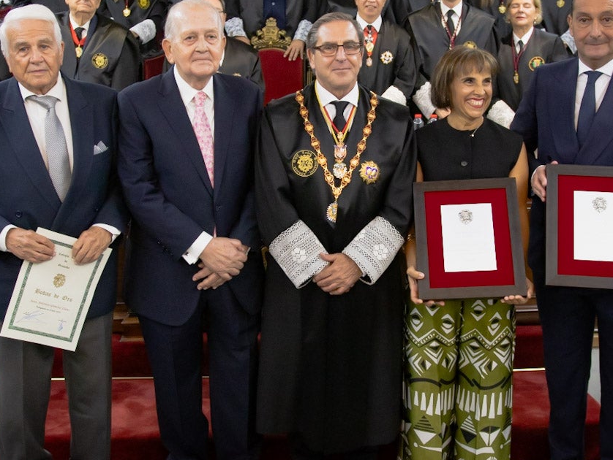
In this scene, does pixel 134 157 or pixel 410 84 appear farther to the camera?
pixel 410 84

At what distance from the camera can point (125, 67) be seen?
441 centimetres

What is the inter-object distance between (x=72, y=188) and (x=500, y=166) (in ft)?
4.20

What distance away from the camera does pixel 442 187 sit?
2.24 metres

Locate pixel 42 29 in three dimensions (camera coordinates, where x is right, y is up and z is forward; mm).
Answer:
(-741, 564, 2073)

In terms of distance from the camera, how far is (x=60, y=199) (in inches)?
86.0

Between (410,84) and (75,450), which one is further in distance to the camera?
(410,84)

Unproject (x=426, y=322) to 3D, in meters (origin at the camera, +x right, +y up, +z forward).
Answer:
(0.37, -0.29, 2.33)

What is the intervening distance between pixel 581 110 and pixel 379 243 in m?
0.79

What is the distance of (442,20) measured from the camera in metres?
4.78

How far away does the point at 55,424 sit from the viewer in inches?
110

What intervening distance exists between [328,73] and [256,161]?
344 mm

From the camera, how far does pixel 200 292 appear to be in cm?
230

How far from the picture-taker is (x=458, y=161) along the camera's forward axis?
2.28 m

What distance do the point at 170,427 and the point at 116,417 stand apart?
55cm

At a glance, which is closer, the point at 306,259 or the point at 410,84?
the point at 306,259

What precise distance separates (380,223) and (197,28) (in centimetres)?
79

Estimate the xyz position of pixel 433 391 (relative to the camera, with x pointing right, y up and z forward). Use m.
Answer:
(0.40, -0.51, 2.36)

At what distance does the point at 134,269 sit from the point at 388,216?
2.66 ft

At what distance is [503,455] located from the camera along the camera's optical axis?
2.47 metres

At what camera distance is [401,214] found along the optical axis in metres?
2.26
